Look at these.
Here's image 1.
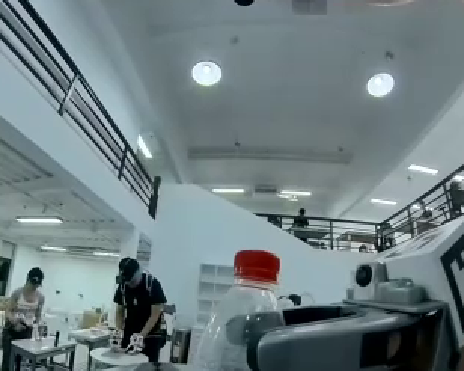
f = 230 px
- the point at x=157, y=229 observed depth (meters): 4.6
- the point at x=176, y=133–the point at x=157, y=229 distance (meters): 3.2
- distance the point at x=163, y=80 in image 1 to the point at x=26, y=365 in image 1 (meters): 5.9
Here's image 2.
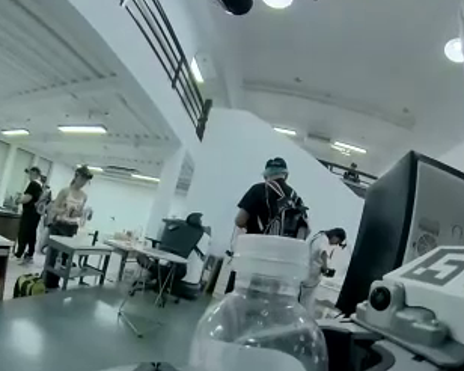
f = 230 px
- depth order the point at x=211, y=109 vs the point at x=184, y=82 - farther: point at x=211, y=109
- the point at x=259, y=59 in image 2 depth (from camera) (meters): 6.6
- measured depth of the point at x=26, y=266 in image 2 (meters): 2.4
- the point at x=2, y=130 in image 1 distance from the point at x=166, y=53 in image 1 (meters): 4.0
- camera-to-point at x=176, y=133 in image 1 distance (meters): 6.7
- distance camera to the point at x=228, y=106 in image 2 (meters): 7.3
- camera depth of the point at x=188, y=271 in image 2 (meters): 3.0
